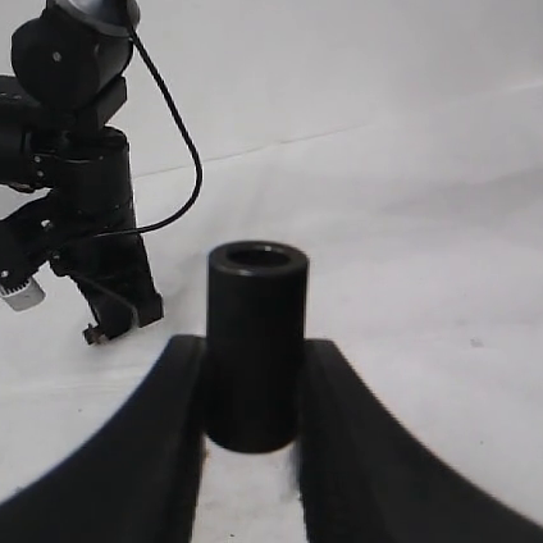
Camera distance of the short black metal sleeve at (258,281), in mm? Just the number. 101
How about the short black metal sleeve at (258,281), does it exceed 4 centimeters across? no
